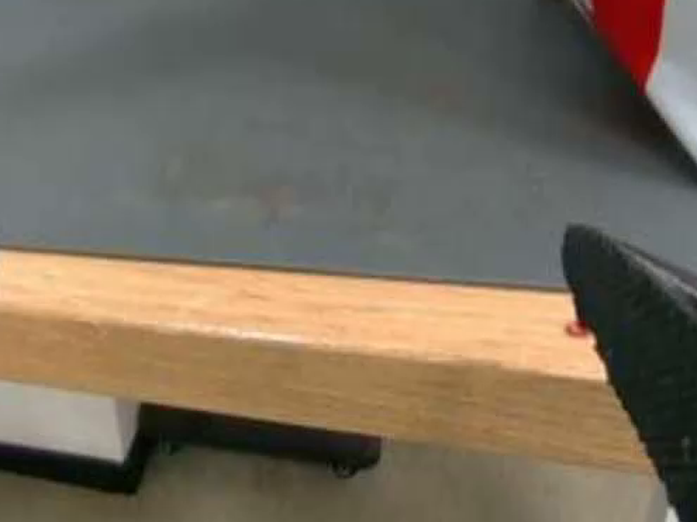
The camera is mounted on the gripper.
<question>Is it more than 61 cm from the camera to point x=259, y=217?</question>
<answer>No</answer>
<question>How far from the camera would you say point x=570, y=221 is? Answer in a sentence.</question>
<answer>From the viewpoint of this photo, point x=570, y=221 is 25.2 cm away.</answer>
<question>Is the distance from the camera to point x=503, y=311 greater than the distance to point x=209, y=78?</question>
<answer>No</answer>
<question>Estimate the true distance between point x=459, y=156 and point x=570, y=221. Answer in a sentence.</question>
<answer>The distance of point x=459, y=156 from point x=570, y=221 is about 5.3 cm.</answer>
